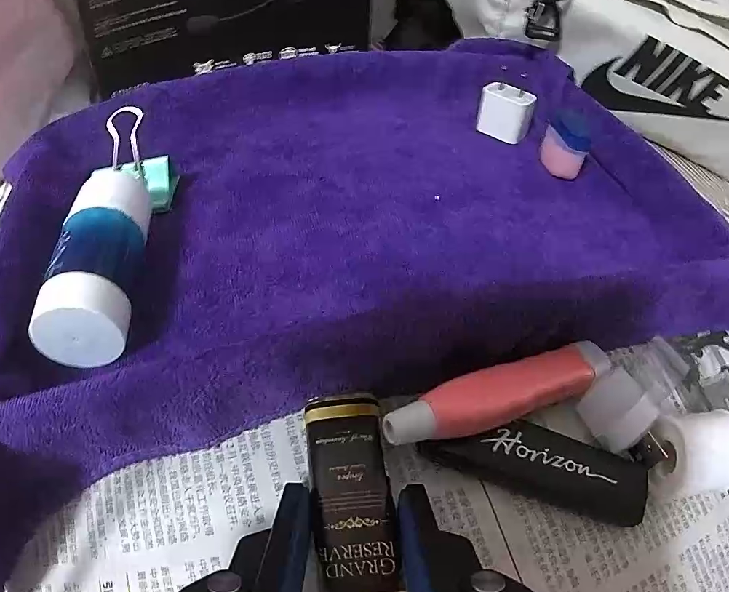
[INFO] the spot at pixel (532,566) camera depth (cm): 10.4
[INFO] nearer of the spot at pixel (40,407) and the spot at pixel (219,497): spot at pixel (40,407)
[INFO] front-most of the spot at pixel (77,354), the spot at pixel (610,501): spot at pixel (610,501)
